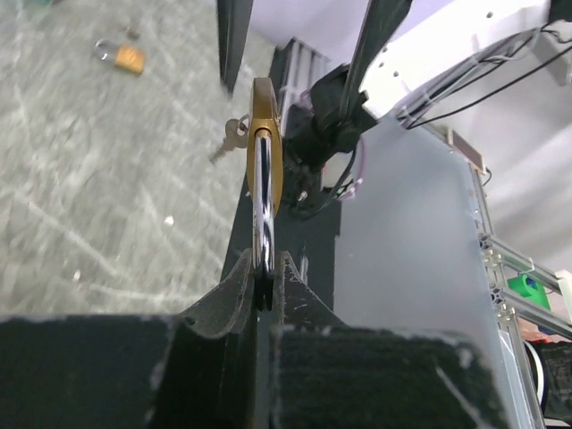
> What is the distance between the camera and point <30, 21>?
Looks like 400 millimetres.
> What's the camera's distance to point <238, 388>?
It's about 61 millimetres away.
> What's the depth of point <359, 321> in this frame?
It's 466 millimetres away.
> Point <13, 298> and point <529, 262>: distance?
They're about 914 millimetres apart.
